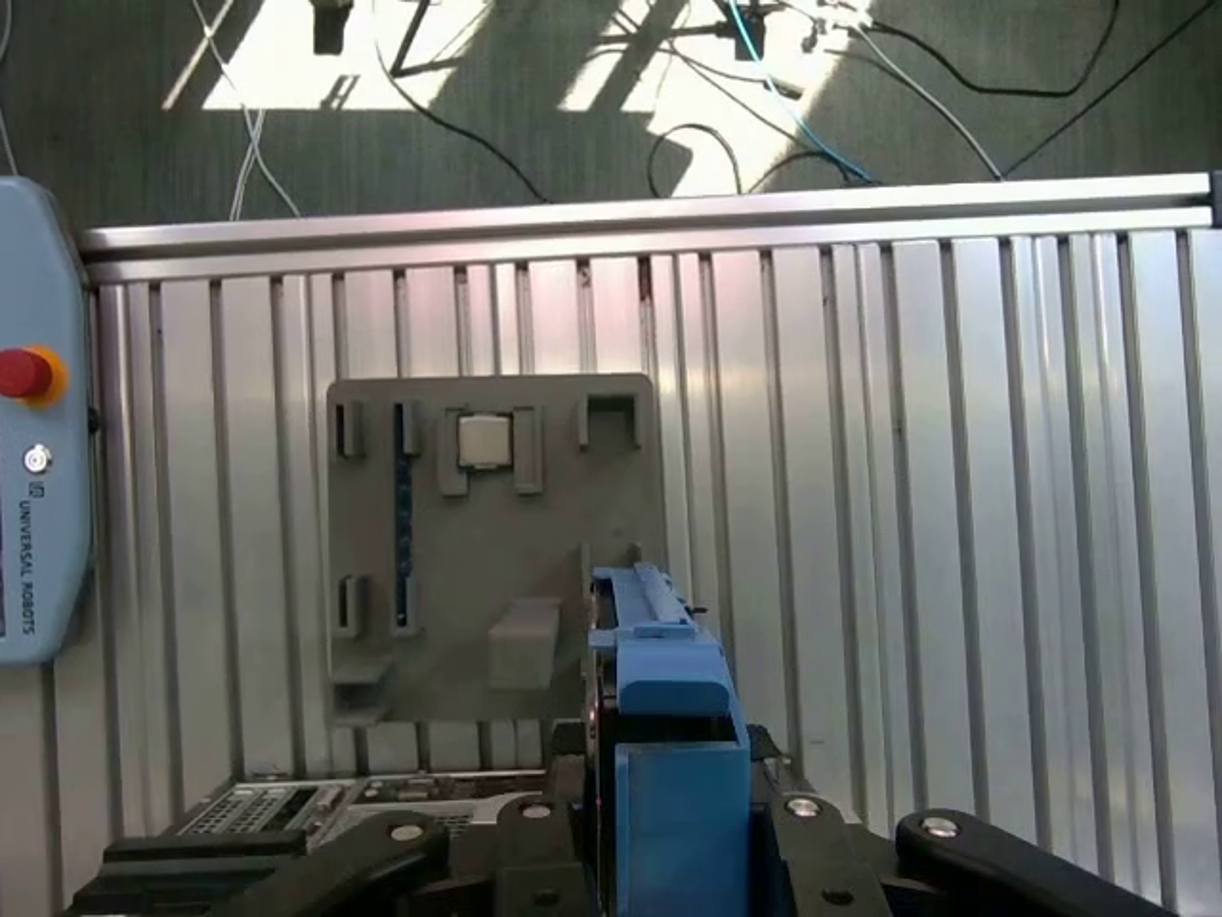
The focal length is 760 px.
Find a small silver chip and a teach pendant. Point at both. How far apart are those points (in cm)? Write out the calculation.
Small silver chip: pixel (484, 442), depth: about 47.2 cm
Teach pendant: pixel (41, 421), depth: about 45.1 cm
Difference in the image plane: about 26.5 cm
Depth difference = 47.2 - 45.1 = 2.1 cm
Straight-line distance = sqrt(difference in the image plane^2 + depth difference^2) = sqrt(26.5^2 + 2.1^2) = 26.6 cm
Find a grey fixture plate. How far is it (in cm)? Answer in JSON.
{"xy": [487, 554], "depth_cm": 47.9}
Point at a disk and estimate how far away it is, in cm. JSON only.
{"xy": [659, 698], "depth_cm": 12.2}
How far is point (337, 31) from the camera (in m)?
1.331
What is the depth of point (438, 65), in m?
1.331
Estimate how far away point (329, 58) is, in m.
1.331
